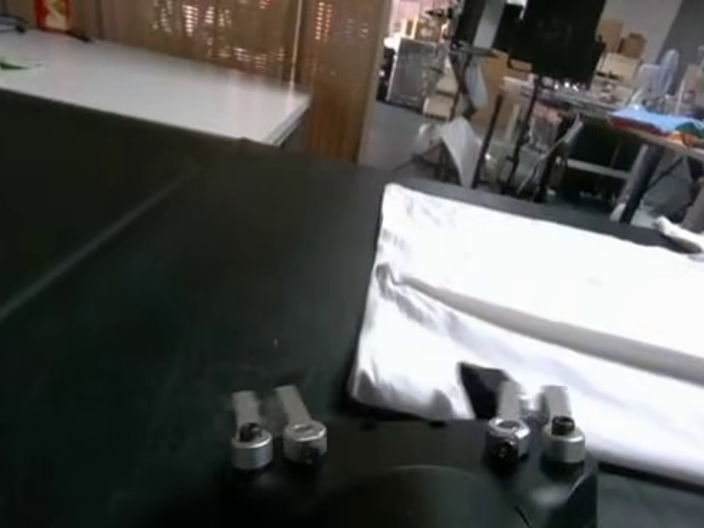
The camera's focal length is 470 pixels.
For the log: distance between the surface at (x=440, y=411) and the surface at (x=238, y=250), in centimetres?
About 18.4 centimetres.
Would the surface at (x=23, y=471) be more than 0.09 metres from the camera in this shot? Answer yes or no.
Yes.
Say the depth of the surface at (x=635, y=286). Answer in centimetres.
About 41.5 centimetres.
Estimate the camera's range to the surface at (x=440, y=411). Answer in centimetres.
About 25.1 centimetres.
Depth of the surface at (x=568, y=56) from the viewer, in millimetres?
About 1967 millimetres.
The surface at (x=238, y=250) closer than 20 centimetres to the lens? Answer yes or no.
No.
